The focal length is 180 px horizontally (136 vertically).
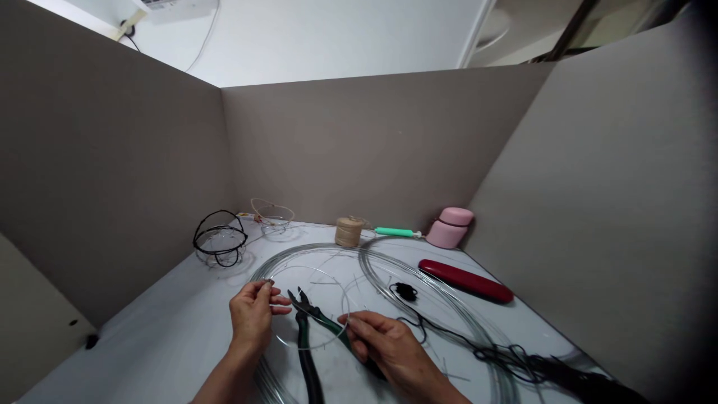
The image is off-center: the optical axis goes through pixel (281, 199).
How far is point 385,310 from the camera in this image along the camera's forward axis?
35.8cm

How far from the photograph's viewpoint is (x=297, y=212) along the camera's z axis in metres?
0.935

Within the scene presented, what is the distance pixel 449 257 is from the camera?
0.518m

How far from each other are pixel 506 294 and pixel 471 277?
5.9cm

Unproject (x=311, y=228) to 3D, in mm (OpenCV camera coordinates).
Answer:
(115, 149, 687)

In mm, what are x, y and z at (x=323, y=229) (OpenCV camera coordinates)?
(163, 155, 687)

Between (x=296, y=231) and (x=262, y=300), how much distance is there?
0.406 m

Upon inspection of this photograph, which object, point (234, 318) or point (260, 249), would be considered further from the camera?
point (260, 249)

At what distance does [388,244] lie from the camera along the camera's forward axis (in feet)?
1.955

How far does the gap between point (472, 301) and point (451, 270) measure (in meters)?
0.086

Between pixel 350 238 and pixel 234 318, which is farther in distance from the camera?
pixel 350 238

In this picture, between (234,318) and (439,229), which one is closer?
(234,318)

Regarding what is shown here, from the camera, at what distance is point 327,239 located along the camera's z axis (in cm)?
61.4

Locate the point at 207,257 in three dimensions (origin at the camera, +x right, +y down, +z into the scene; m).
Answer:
(-0.211, 0.221, 0.508)

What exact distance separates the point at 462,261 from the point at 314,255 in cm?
41.5

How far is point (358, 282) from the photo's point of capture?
428mm

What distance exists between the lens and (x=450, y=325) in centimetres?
33.5

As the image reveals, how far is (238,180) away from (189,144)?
0.263m

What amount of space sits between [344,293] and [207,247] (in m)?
0.414

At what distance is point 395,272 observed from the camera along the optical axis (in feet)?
1.513

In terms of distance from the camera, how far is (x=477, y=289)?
401 mm
